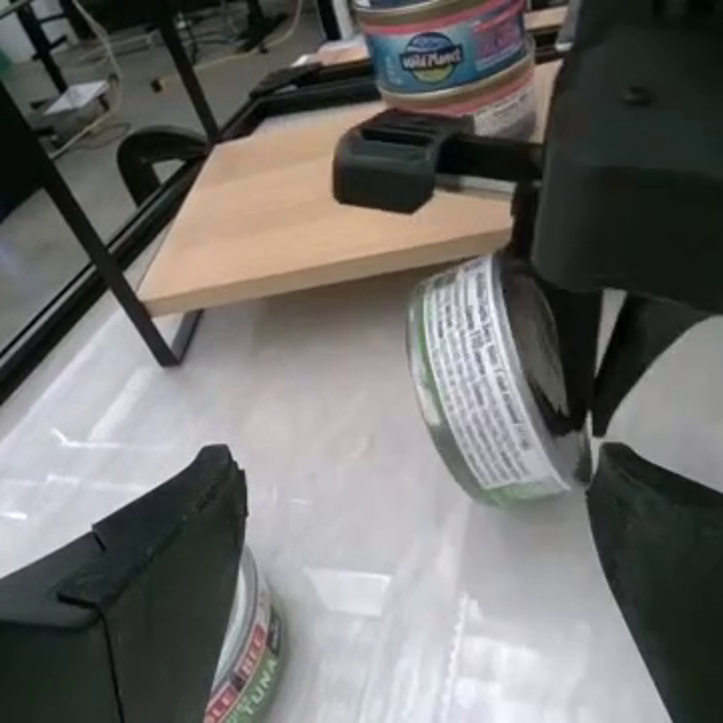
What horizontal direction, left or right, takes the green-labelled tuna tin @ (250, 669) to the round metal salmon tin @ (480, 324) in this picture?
right

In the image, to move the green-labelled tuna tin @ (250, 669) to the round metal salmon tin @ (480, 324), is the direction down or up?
up

